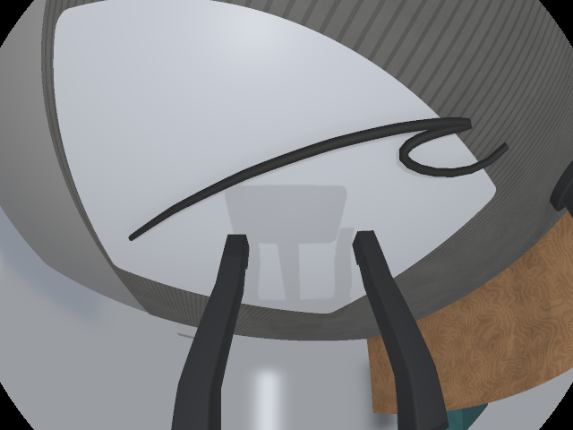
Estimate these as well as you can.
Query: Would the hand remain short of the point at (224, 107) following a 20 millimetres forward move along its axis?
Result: yes
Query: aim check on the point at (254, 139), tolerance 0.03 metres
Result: no
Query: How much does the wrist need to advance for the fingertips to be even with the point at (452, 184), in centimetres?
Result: roughly 2.7 centimetres
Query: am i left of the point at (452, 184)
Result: yes
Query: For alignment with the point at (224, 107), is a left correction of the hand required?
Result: yes
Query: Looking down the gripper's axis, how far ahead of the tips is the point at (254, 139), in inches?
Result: roughly 1.2 inches
